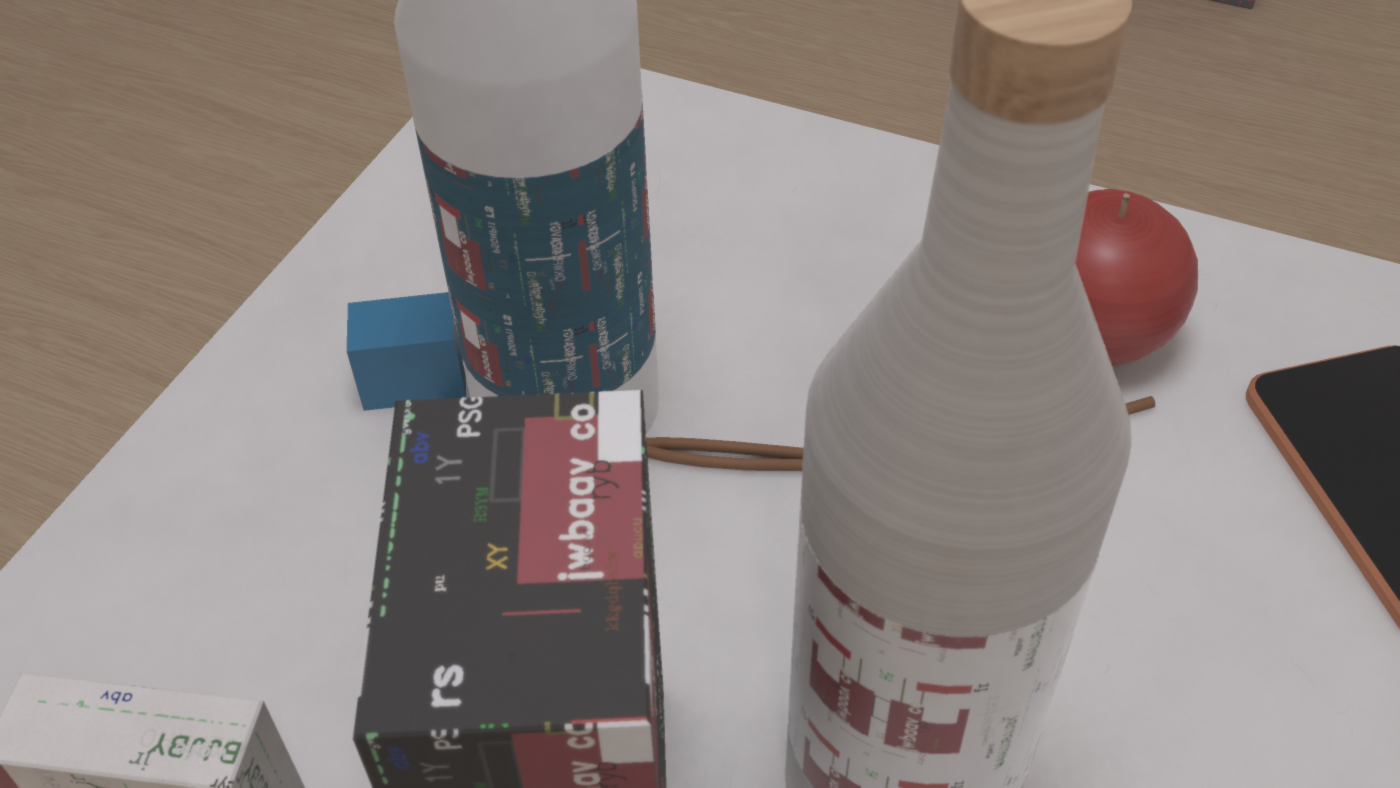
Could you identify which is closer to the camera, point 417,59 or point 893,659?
point 893,659

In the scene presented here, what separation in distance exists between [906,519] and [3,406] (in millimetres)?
1343

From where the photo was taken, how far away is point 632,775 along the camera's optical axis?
0.34m

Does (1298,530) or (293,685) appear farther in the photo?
(1298,530)

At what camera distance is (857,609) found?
0.36 meters

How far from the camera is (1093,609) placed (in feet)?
1.73

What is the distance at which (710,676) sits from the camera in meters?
0.51

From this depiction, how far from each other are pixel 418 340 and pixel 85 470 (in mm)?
951

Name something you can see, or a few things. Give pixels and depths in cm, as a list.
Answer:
- box (514,599): 34.7 cm

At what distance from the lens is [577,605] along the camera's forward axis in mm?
346

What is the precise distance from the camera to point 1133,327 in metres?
0.56

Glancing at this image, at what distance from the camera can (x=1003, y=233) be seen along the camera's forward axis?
28.2cm

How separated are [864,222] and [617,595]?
35.6 cm

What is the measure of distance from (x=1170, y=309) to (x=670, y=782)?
26.3cm

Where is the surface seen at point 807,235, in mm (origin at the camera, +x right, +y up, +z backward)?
(49, 72, -661)

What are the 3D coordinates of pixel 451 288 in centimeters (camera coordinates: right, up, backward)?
(-8.9, 3.8, -52.3)

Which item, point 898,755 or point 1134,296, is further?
point 1134,296

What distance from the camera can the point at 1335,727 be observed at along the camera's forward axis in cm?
49.5
